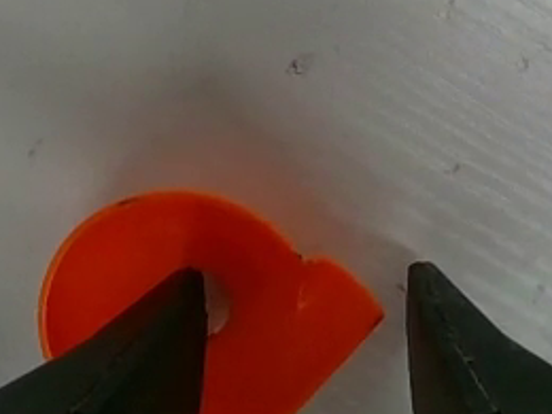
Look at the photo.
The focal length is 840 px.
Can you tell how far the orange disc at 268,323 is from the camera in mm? The camera is 148 mm from the orange disc at 268,323.
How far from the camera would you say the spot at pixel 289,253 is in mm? Roughly 148 mm from the viewpoint.
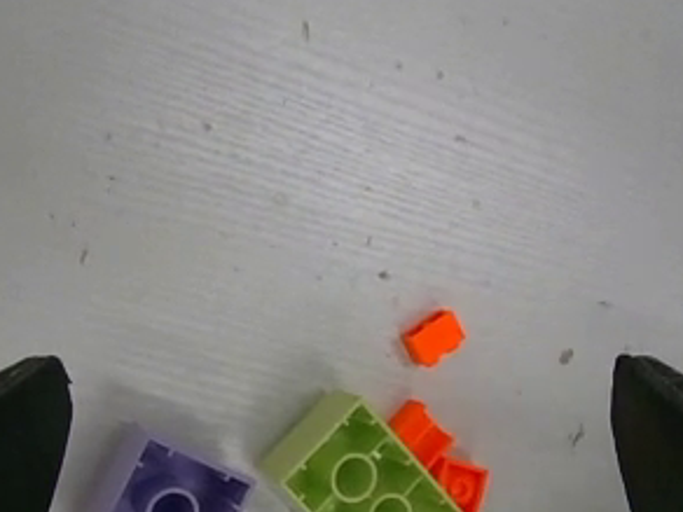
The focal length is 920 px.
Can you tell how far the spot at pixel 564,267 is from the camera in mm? The camera is 294 mm from the spot at pixel 564,267.
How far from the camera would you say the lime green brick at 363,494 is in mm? Roughly 243 mm from the viewpoint.
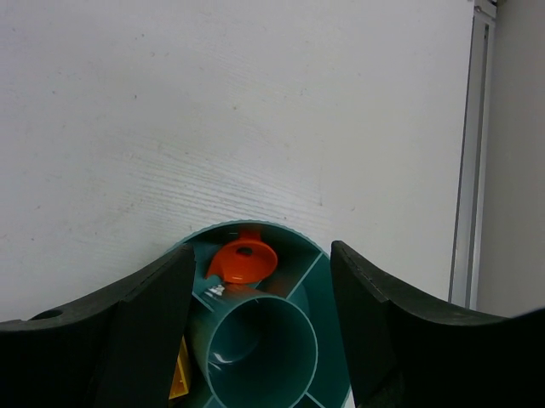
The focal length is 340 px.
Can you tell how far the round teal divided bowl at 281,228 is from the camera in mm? The camera is 216 mm from the round teal divided bowl at 281,228.
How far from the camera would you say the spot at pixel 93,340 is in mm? Roughly 65 mm from the viewpoint.
